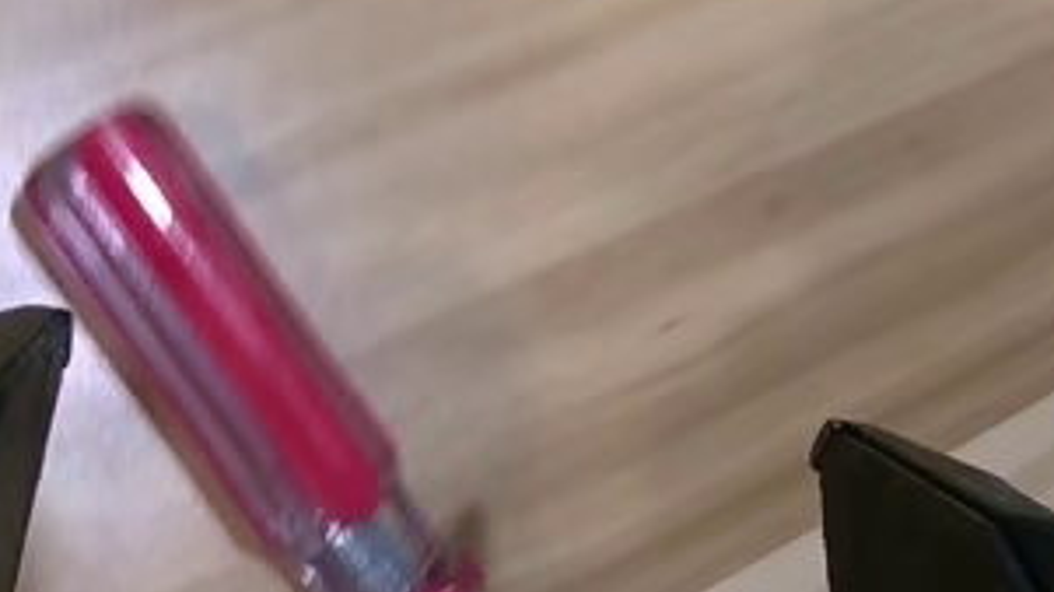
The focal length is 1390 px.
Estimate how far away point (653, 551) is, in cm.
20.9
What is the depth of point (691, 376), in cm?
21.4
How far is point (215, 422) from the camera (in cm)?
18.7
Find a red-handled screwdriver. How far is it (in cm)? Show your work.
Location: (124, 215)
Endpoints: (267, 557), (397, 468)
Span in pixels = sqrt((397 - 267)^2 + (557 - 468)^2) = 158 px
Real span ≈ 2.2 cm
Depth = focal length * real span / span in pixels = 1390 * 2.2 / 158 = 19.4 cm
